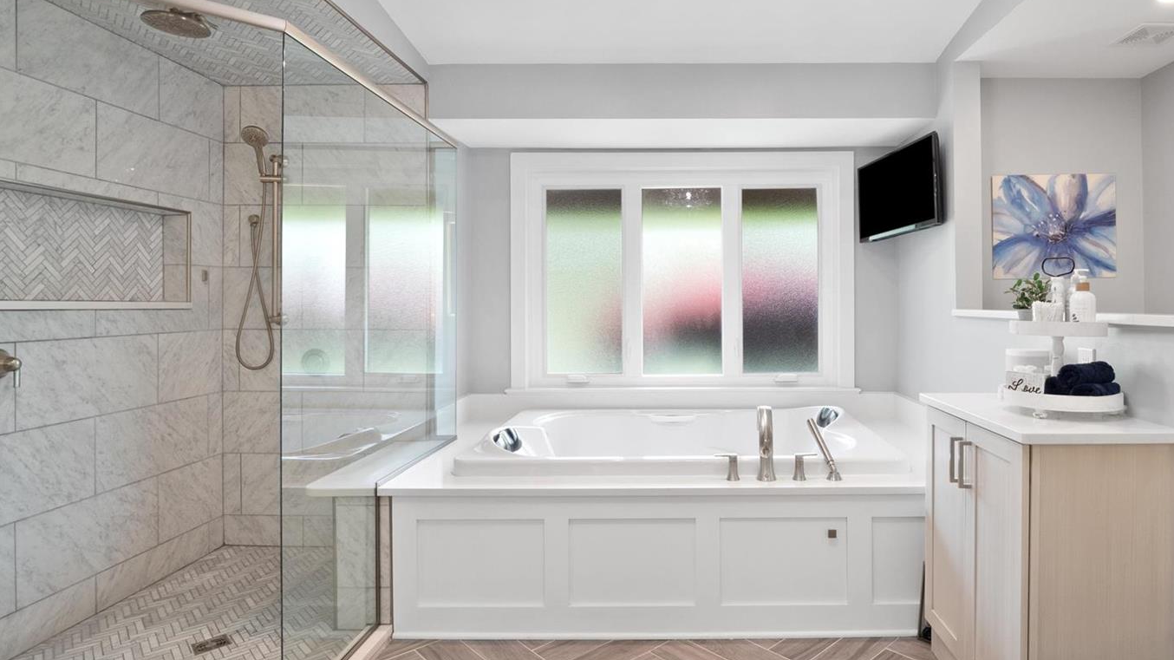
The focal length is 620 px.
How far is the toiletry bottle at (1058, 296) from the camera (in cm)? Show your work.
Opposite edges: (1059, 277), (1057, 321)
True size ~ 13.2 cm
Size in pixels = sqrt((1059 - 1057)**2 + (321 - 277)**2) = 44 px
Distance = focal length * true size / size in pixels = 620 * 13.2 / 44 = 186.0 cm
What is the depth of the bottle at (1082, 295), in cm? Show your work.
Opposite edges: (1082, 268), (1082, 322)
True size ~ 15.4 cm
Size in pixels = 322 - 268 = 54 px
Distance = focal length * true size / size in pixels = 620 * 15.4 / 54 = 176.8 cm
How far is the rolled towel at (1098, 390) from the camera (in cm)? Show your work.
Opposite edges: (1070, 391), (1121, 388)
True size ~ 14.8 cm
Size in pixels = sqrt((1121 - 1070)**2 + (391 - 388)**2) = 51 px
Distance = focal length * true size / size in pixels = 620 * 14.8 / 51 = 179.9 cm
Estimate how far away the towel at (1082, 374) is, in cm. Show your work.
Opposite edges: (1055, 378), (1114, 371)
True size ~ 17.2 cm
Size in pixels = sqrt((1114 - 1055)**2 + (378 - 371)**2) = 59 px
Distance = focal length * true size / size in pixels = 620 * 17.2 / 59 = 180.7 cm
